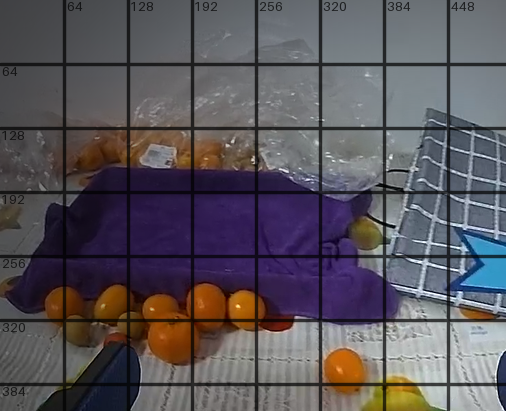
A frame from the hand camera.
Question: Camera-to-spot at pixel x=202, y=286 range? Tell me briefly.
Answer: Maybe 36.3 cm.

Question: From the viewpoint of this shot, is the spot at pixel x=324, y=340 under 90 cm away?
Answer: yes

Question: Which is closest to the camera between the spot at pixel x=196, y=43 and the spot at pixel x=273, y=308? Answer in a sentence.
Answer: The spot at pixel x=273, y=308 is closest.

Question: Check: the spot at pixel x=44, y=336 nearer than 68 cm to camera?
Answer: yes

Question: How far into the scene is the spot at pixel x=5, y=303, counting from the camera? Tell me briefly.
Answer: Around 38.9 cm.

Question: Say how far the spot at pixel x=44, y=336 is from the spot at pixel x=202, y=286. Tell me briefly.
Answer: Approximately 16.7 cm.

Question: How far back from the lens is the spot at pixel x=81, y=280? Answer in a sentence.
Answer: I'd say 39.4 cm.

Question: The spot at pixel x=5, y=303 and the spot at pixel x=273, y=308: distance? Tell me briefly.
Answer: Roughly 28.8 cm.

